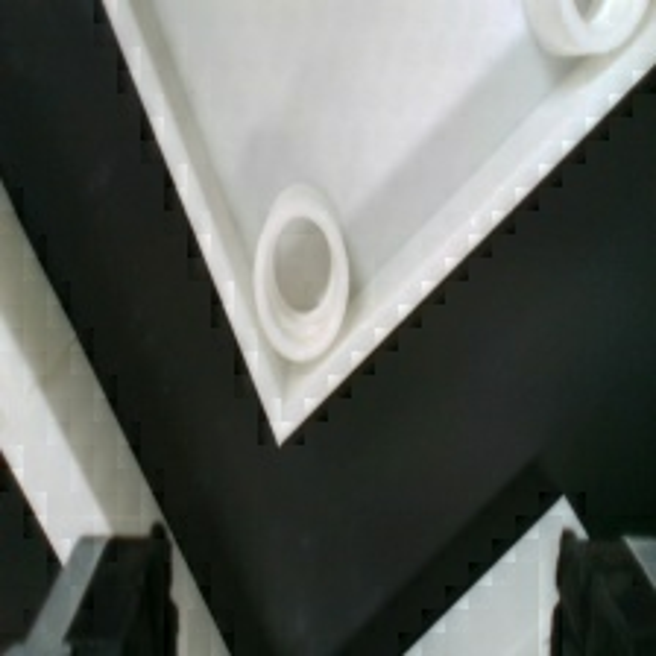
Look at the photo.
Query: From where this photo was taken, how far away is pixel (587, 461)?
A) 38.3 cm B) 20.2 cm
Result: B
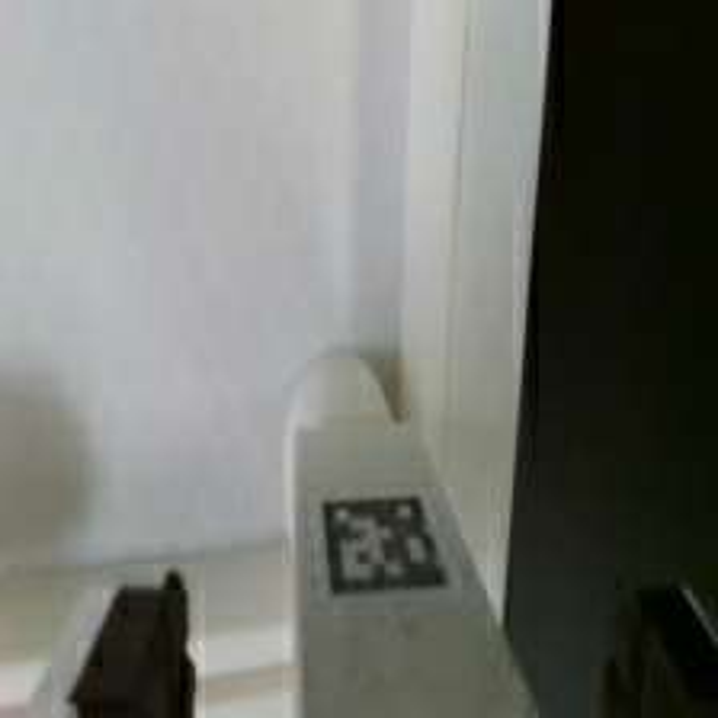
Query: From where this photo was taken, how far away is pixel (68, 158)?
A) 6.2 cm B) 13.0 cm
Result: B
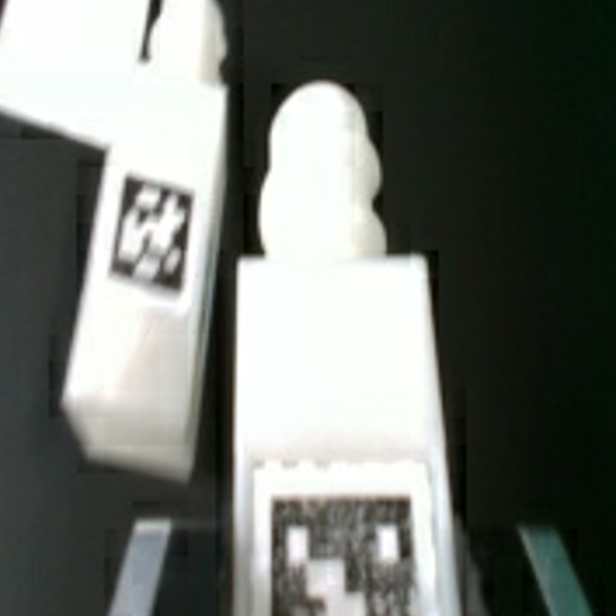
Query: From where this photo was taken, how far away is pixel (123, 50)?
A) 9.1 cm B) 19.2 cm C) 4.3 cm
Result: B
